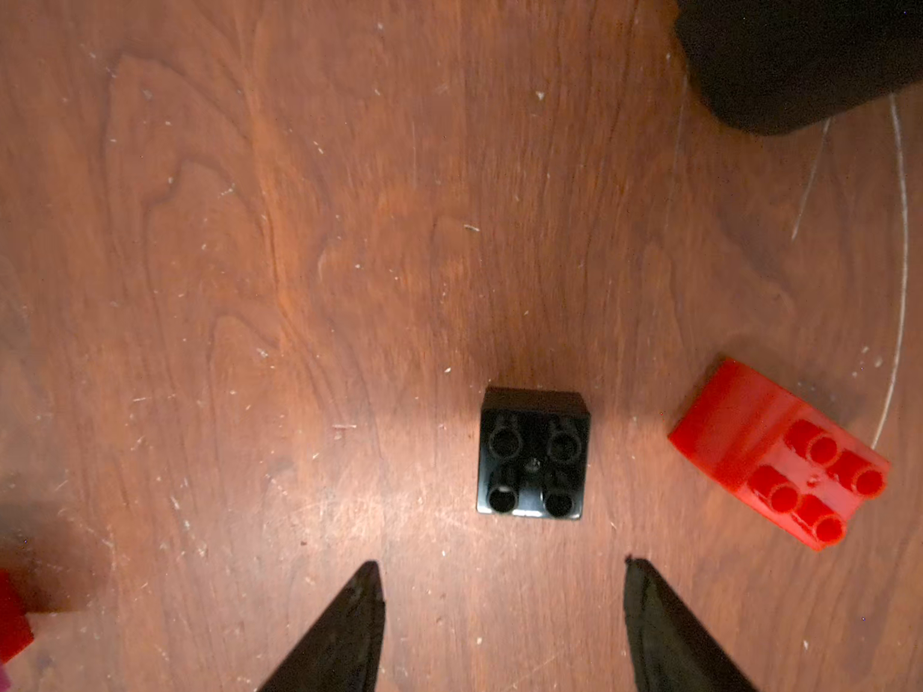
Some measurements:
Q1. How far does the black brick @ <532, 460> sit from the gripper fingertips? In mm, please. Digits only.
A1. 33

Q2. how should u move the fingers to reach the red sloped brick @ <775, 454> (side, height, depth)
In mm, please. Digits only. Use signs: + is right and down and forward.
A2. [77, -11, 32]

